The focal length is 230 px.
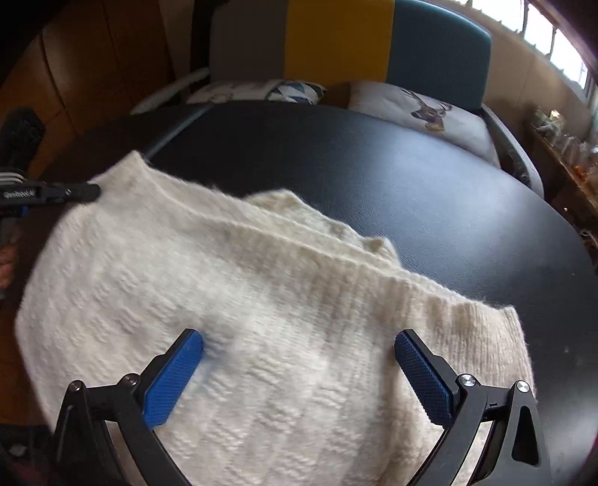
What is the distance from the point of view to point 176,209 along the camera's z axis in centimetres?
16.5

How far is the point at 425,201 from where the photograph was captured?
0.195 m

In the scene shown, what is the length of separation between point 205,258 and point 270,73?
0.918 m

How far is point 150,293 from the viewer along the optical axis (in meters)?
0.126

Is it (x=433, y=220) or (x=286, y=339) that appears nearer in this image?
(x=286, y=339)

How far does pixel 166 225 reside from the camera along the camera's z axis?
158 mm

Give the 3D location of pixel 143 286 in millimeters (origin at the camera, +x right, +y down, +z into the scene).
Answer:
(-103, 16, 128)

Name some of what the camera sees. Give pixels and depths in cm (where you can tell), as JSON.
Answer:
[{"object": "cream knitted sweater", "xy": [261, 317], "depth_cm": 12.1}, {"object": "black leather-textured worktop", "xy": [411, 179], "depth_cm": 21.2}, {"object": "grey-yellow-teal panel", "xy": [336, 37]}]

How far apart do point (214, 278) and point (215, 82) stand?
1.082 metres

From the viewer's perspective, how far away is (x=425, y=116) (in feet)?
1.516

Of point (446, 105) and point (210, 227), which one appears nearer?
point (210, 227)

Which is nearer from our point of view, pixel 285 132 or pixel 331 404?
pixel 331 404

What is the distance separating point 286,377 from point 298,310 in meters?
0.037

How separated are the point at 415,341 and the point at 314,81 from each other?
2.980 ft

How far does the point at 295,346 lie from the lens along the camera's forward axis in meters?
0.113

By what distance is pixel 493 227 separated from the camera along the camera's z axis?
17.5cm

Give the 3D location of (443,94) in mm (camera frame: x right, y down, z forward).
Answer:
(501, -578, 515)

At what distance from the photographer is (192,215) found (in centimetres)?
16.0
